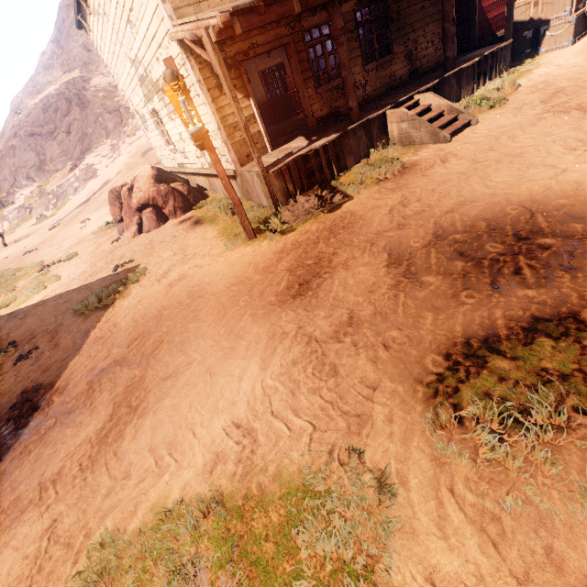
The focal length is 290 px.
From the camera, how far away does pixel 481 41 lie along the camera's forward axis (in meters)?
11.7

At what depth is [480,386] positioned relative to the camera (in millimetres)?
2463

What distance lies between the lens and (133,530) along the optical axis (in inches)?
98.3

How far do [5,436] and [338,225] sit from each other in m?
6.18

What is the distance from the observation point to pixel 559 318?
2.71 meters

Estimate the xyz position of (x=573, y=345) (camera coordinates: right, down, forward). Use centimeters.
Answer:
(236, 44, 247)

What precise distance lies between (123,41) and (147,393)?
1179cm

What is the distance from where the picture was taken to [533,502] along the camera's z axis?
183 centimetres

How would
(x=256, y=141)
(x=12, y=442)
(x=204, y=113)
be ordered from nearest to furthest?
(x=12, y=442) → (x=204, y=113) → (x=256, y=141)

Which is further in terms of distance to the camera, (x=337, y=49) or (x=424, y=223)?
(x=337, y=49)

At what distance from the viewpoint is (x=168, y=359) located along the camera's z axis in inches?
167

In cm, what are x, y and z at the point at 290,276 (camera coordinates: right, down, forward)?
(-5, -28, 485)

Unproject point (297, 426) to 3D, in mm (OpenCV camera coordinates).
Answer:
(39, 1239, 2744)

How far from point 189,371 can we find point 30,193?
3880 cm

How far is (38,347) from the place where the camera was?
6.04 metres

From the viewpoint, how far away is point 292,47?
783 cm

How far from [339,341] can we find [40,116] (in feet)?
153

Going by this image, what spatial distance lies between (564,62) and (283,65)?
1203 cm

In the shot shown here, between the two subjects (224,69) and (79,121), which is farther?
(79,121)

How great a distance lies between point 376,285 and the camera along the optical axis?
395 centimetres

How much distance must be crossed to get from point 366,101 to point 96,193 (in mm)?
20245

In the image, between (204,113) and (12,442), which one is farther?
(204,113)

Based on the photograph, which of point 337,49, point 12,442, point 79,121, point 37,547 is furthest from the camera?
point 79,121
